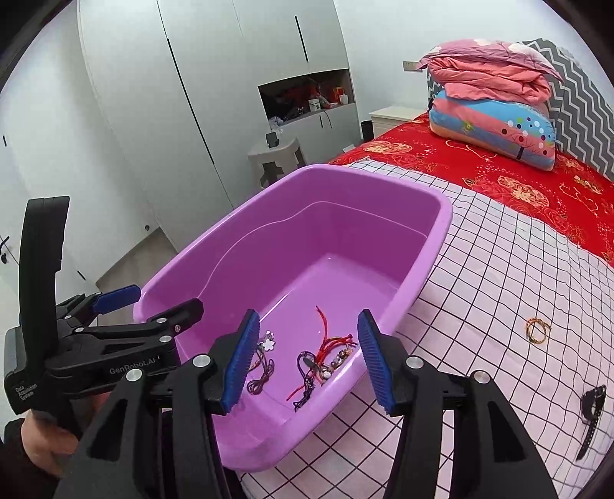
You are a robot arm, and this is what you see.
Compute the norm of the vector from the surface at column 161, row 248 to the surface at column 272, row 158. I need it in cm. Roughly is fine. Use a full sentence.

Measured point to point, the surface at column 161, row 248 and the surface at column 272, row 158 are 118 cm apart.

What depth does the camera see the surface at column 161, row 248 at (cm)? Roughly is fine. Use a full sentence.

The camera is separated from the surface at column 161, row 248 by 168 cm.

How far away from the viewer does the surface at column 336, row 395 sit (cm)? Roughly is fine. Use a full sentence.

The surface at column 336, row 395 has a depth from the camera of 13 cm.

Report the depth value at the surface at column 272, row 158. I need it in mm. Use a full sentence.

The range from the camera to the surface at column 272, row 158 is 1303 mm.

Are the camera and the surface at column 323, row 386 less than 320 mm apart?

yes

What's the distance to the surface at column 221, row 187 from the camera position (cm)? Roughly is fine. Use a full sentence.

The estimated depth of the surface at column 221, row 187 from the camera is 154 cm.

